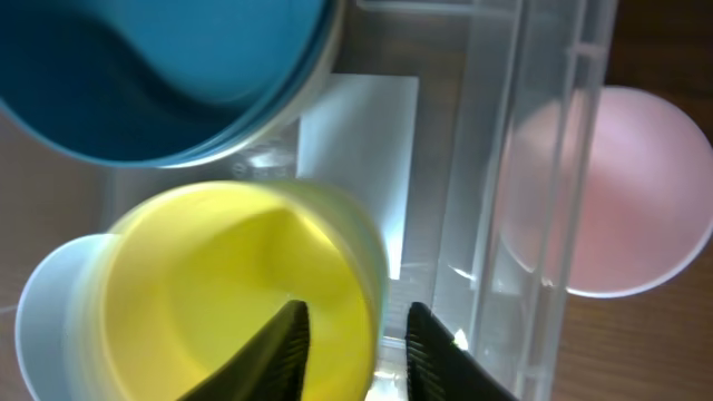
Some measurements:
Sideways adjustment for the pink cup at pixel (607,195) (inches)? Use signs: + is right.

6

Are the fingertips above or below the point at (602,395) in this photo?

above

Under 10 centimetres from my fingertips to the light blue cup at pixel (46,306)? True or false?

false

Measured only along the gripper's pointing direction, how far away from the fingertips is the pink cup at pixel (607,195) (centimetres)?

12

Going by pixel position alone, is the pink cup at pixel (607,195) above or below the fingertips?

above

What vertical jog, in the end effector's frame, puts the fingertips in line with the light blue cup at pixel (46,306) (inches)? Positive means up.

-3

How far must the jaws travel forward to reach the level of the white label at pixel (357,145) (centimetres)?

14

